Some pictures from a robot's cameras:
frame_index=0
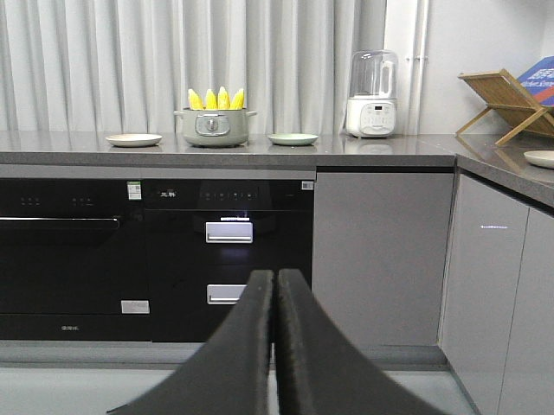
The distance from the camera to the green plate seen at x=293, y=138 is 5.4 ft.
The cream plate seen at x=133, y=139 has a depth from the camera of 5.1 ft.
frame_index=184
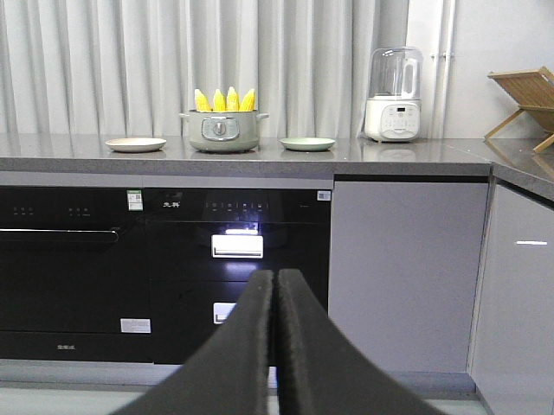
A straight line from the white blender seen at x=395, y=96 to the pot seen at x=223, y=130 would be 2.4 ft long.
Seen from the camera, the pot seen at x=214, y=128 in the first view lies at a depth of 4.9 ft.
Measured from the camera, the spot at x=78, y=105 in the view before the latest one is 6.7 ft away.
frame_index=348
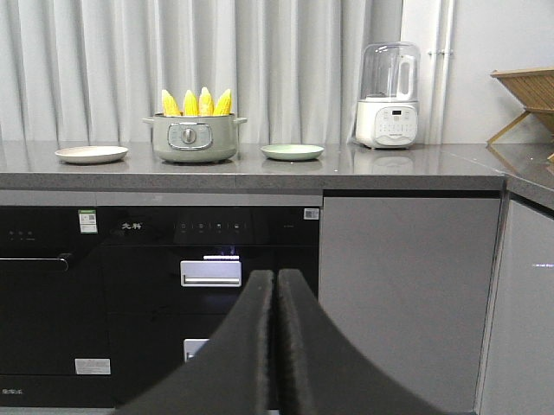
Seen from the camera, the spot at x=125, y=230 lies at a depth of 3.8 ft.
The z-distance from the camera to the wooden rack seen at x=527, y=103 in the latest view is 5.2 ft.
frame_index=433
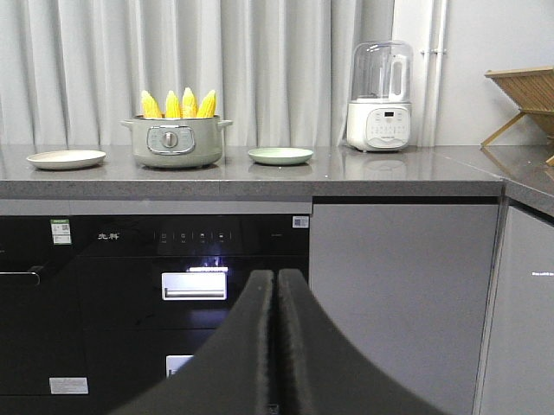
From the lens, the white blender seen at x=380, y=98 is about 4.6 ft away.
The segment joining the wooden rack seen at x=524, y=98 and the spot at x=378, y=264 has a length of 2.8 ft.
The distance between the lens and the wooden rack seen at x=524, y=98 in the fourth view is 4.8 ft.
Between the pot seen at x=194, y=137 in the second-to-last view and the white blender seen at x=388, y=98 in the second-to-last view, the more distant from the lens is the white blender.
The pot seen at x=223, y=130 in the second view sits 4.5 ft from the camera.
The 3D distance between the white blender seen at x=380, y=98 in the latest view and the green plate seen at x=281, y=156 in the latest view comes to 1.3 ft.
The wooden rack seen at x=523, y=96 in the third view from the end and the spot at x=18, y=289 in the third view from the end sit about 6.4 ft from each other.
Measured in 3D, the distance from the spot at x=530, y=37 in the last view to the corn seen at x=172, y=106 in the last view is 4.2 ft.
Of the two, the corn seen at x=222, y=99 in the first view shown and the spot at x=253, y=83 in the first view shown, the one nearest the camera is the corn seen at x=222, y=99 in the first view shown.
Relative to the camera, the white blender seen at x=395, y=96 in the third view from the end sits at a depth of 5.5 ft.
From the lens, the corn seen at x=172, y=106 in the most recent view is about 4.1 ft away.
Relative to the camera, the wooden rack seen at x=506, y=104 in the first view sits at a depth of 5.7 ft.
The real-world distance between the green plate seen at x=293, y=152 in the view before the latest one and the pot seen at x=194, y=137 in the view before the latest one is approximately 1.0 ft.
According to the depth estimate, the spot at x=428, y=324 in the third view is 4.0 ft from the camera.
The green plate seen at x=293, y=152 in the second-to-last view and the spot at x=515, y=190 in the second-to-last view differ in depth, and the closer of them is the spot at x=515, y=190 in the second-to-last view.
